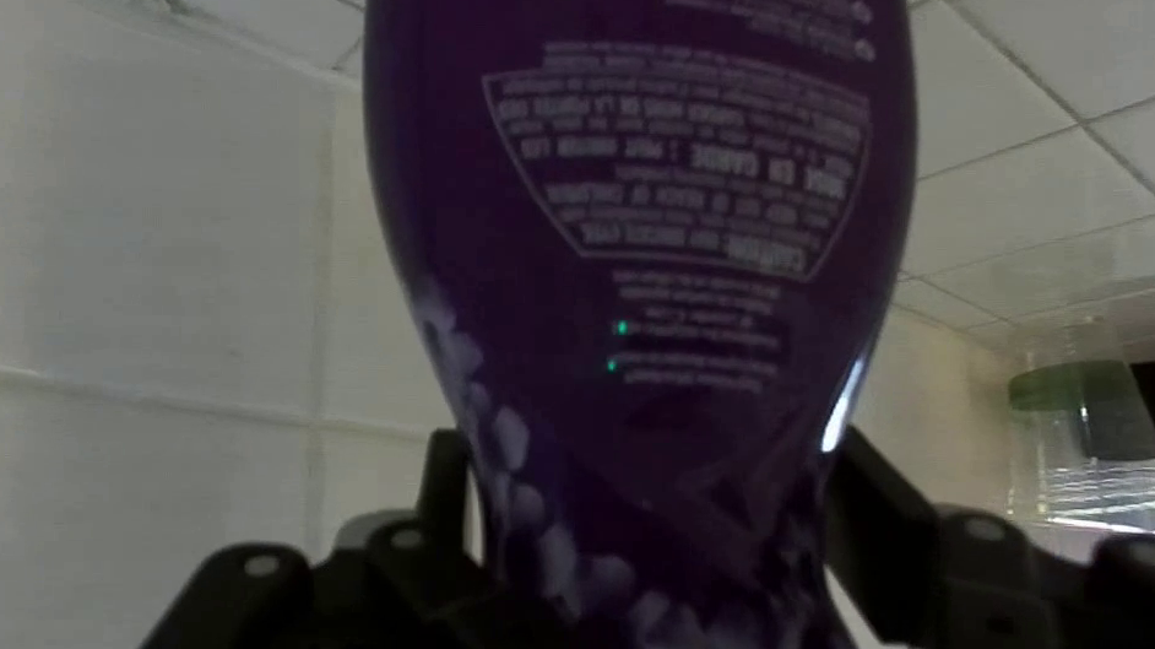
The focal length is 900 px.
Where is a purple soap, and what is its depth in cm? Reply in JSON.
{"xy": [641, 104], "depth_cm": 13.5}
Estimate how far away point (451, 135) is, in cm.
13.8
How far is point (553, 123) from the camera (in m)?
0.14
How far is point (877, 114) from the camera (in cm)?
14.4
